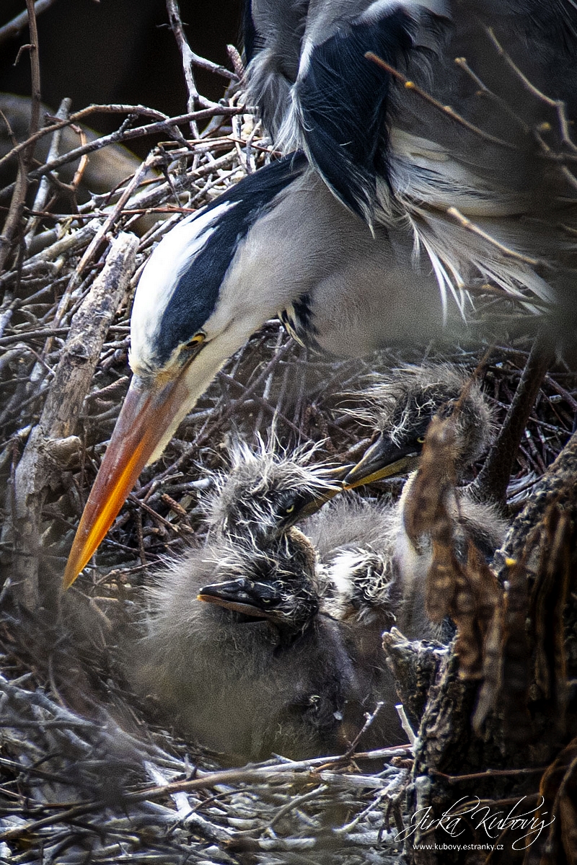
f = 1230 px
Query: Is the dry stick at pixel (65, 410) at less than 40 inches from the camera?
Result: yep
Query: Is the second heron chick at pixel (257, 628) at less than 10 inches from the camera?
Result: nope
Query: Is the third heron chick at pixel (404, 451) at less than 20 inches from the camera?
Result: nope
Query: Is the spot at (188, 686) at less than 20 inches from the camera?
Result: nope
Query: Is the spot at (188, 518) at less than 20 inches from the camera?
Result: nope
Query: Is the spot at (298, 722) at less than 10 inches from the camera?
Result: nope
